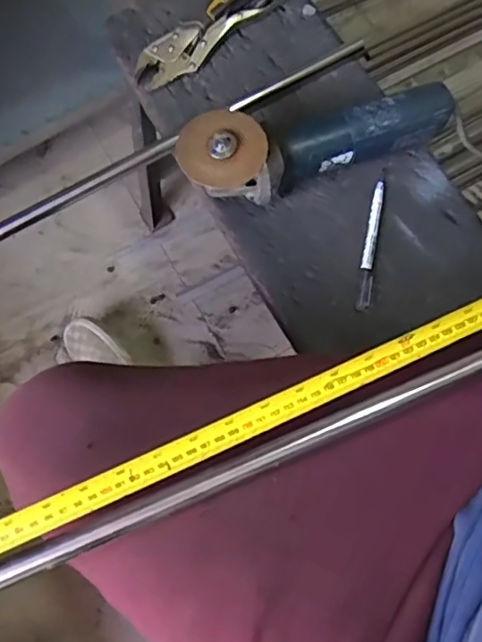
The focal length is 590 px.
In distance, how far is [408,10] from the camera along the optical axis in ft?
3.959

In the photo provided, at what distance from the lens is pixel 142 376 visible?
18.85 inches

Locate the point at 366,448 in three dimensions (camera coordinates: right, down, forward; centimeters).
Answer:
(8.7, 8.9, 41.0)

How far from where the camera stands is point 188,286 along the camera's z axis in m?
1.071

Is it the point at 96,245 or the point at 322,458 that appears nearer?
the point at 322,458

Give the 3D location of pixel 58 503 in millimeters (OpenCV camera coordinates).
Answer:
(-116, 116, 376)

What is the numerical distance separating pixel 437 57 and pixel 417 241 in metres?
0.681

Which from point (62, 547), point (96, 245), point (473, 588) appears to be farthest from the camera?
point (96, 245)

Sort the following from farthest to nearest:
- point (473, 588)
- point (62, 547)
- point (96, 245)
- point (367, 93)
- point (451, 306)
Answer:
point (96, 245) → point (367, 93) → point (451, 306) → point (62, 547) → point (473, 588)

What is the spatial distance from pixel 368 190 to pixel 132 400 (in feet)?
1.268

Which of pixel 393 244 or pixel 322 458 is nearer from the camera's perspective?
pixel 322 458

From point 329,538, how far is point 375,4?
117.2 cm

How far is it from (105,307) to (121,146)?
0.308 meters

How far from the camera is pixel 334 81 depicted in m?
0.701

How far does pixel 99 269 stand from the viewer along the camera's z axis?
1.080 m

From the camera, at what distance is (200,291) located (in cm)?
106.5

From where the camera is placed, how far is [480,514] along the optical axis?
0.366 meters

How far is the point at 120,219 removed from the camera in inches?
43.30

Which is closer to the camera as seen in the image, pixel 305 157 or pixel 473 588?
pixel 473 588

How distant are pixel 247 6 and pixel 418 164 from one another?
11.27 inches

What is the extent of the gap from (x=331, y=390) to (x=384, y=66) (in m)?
0.963

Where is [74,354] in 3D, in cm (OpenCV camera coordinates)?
(-27.5, 5.5, 97.8)

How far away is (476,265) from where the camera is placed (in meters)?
0.634
